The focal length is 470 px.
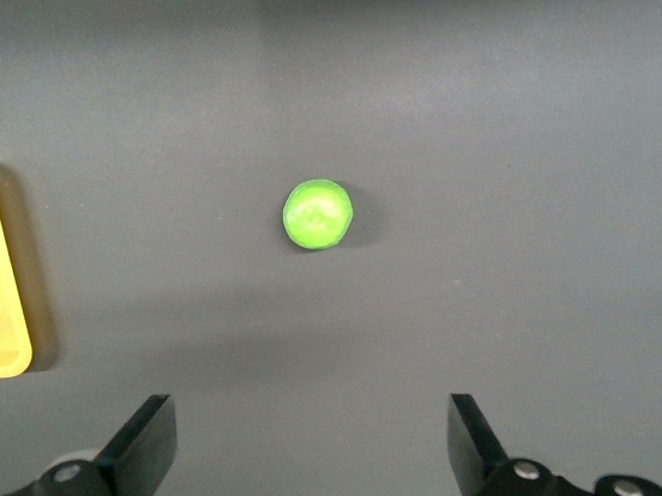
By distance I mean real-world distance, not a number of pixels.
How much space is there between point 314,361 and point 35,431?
38.6 centimetres

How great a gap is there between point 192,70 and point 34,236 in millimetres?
279

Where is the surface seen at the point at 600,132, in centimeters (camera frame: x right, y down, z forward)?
(30.1, -12.9, 51.2)

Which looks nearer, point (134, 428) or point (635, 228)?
point (134, 428)

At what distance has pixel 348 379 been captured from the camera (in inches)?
22.83

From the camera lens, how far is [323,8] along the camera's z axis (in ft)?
1.634

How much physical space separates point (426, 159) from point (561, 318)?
0.253 meters

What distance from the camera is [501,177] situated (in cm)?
52.6

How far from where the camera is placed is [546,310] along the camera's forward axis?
554 mm

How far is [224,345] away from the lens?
0.577 m

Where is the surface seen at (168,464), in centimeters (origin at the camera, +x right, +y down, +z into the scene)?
(-5.1, 6.8, 14.4)

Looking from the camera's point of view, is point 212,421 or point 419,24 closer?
point 419,24

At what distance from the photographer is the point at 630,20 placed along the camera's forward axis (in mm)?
490

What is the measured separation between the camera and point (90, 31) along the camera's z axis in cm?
51.1

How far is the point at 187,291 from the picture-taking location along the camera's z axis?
56.5cm

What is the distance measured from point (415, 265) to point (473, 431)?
43.3 cm

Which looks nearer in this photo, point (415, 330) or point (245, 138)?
point (245, 138)

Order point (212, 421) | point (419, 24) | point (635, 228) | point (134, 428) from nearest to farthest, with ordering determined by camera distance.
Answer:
point (134, 428) < point (419, 24) < point (635, 228) < point (212, 421)

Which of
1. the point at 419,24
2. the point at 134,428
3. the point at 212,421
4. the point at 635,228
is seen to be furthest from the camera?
the point at 212,421

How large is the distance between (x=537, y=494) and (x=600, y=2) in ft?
1.828

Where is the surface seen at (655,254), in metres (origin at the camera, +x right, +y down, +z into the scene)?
(0.380, 0.008, 0.537)

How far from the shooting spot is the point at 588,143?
51.5cm

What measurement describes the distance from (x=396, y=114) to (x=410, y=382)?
1.065 ft
